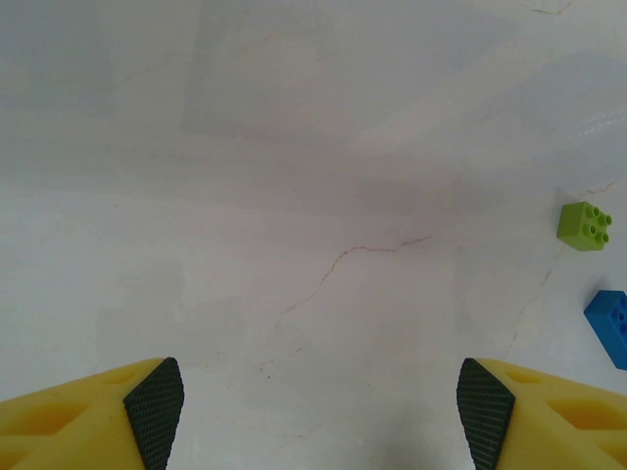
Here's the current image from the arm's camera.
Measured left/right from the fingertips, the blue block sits 0.237 m right.
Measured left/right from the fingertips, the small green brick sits 0.218 m right.
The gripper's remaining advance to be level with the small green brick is 0.217 m.
